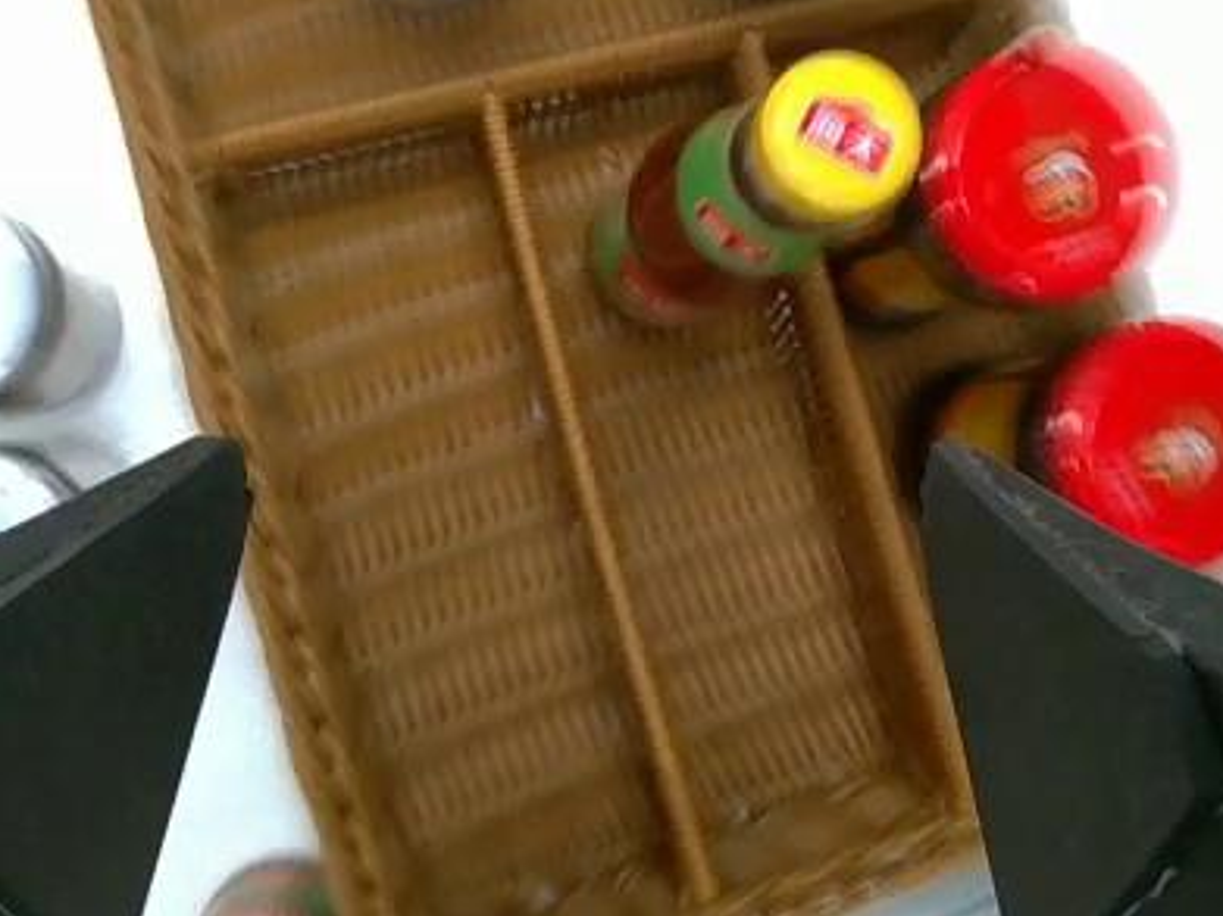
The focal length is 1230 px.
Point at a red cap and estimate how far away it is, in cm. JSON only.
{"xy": [1043, 182], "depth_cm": 31.5}
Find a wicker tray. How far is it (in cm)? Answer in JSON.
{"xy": [592, 729], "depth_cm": 41.9}
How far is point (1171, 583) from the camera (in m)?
0.10
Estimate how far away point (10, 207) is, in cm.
40.3
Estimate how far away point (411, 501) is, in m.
0.41
